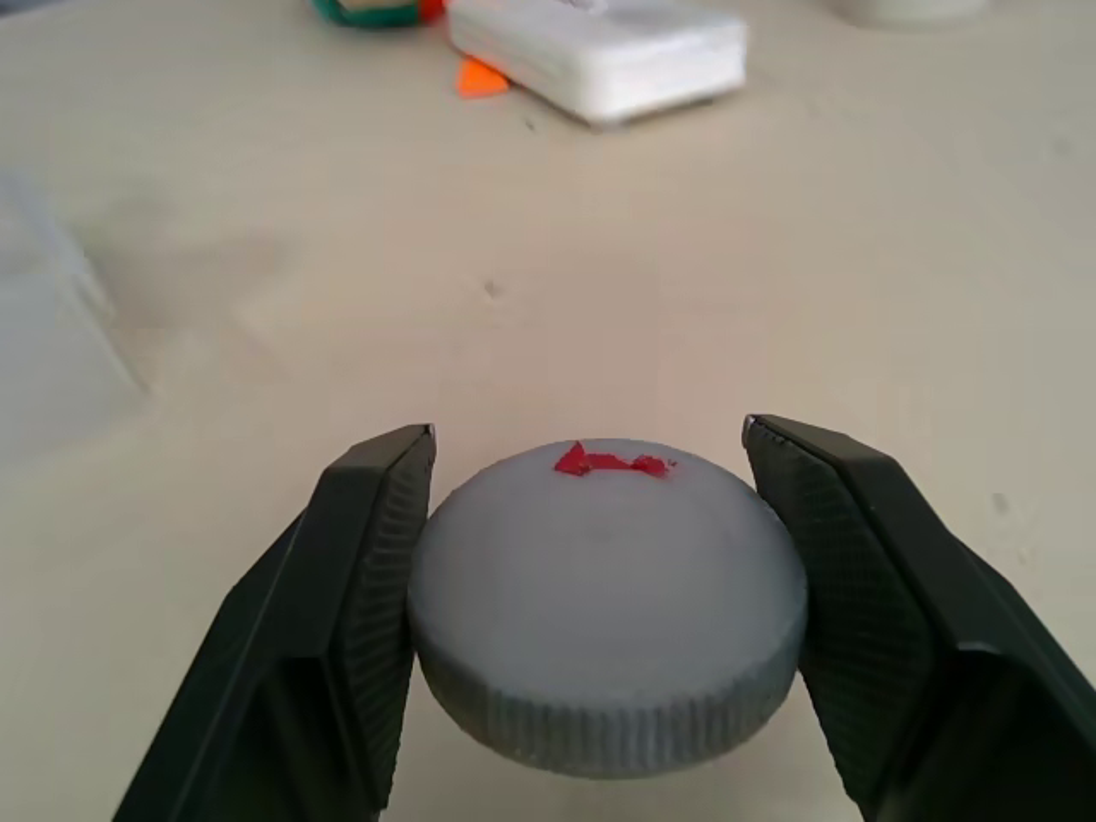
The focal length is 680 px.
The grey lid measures 4 cm across.
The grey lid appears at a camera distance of 7 cm.
